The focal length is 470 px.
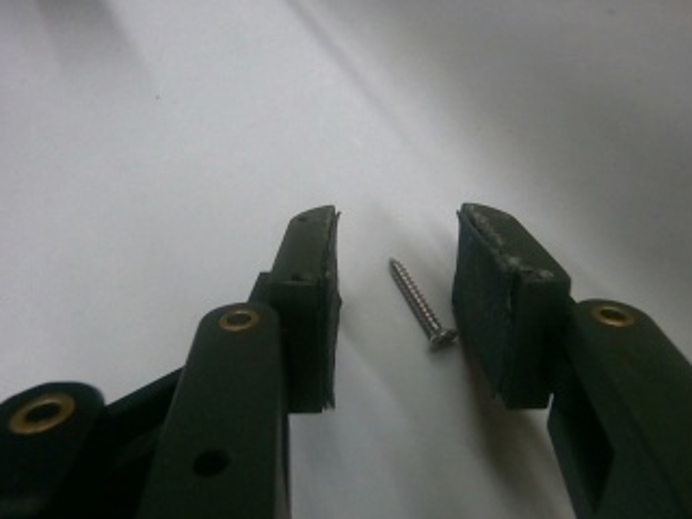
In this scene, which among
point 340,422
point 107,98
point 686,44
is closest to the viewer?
point 340,422

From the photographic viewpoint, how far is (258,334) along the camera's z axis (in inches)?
2.65

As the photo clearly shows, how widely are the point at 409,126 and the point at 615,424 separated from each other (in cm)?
9.7

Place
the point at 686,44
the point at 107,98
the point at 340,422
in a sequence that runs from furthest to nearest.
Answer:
1. the point at 107,98
2. the point at 686,44
3. the point at 340,422

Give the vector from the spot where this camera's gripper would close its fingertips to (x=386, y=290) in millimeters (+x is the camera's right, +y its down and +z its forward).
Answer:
(-4, 1, 0)

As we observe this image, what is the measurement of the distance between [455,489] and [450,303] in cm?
3.9

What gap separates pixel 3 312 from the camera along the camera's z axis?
0.132m

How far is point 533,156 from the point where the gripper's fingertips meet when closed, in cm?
4.9

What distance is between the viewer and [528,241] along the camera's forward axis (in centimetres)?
7.9

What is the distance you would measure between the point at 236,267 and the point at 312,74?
2.62 inches

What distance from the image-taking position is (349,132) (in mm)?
134

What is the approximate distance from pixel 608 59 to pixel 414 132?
0.059 m

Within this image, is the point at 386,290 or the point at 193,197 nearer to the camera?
the point at 386,290

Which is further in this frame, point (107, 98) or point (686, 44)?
point (107, 98)

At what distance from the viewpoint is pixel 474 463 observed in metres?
0.093

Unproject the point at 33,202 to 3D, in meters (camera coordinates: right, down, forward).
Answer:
(-0.095, -0.017, 0.146)

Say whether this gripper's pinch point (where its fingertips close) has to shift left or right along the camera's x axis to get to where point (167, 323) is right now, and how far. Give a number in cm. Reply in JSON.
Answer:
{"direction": "left", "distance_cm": 5.8}

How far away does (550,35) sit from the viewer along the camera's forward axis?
5.35 inches

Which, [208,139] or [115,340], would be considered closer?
[115,340]

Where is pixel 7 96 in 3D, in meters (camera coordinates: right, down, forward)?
(-0.119, -0.058, 0.169)

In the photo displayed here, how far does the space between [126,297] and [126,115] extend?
0.065m

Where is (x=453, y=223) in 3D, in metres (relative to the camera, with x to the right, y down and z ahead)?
(0.027, -0.009, 0.116)

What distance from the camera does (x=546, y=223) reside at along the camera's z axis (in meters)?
0.112

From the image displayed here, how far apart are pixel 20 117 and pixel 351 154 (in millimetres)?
118

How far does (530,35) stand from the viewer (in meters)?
0.137

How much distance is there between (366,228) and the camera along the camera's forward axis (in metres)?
0.120

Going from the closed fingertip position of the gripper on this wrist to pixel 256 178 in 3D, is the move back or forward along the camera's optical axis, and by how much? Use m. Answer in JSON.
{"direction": "forward", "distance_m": 0.022}
